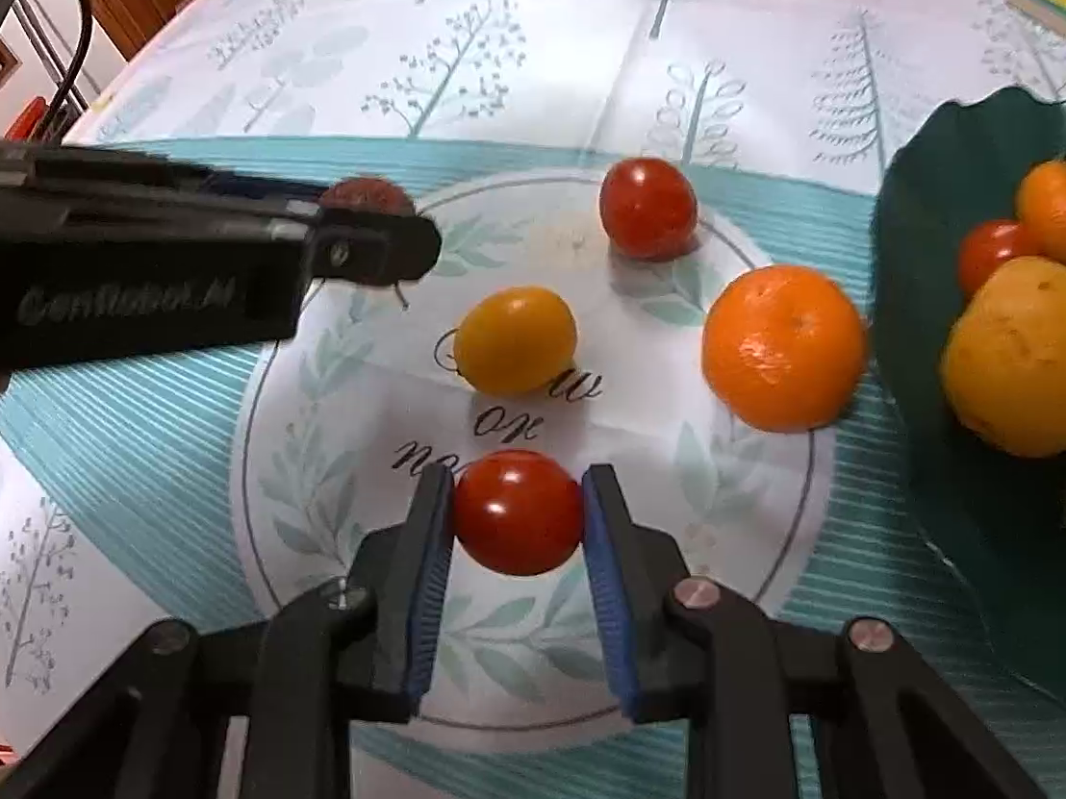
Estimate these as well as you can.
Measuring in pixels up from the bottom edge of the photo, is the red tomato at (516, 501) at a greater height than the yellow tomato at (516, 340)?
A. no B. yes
A
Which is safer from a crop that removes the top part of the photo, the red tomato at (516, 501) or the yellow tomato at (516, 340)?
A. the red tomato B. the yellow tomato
A
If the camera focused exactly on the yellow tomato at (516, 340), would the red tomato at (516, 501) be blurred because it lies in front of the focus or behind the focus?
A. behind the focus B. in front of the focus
B
